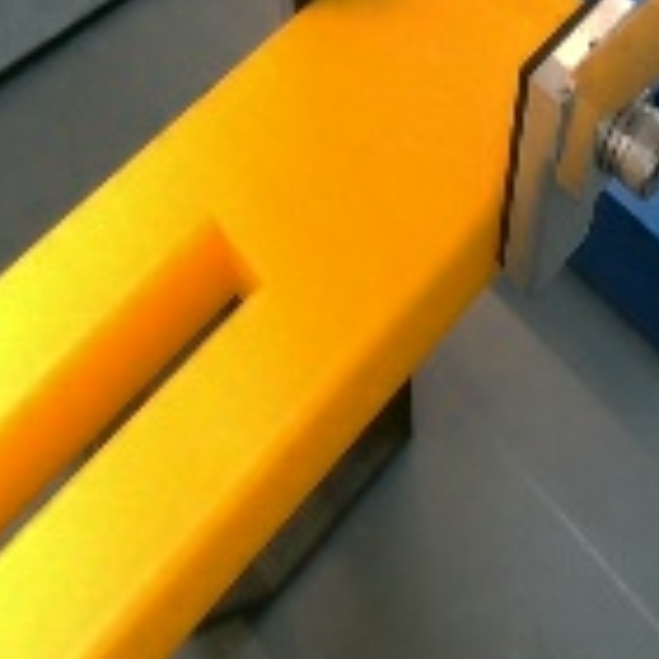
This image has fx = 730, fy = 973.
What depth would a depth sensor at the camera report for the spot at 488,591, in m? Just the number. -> 0.284
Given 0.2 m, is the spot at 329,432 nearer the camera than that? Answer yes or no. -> Yes.
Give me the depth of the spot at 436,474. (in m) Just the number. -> 0.306
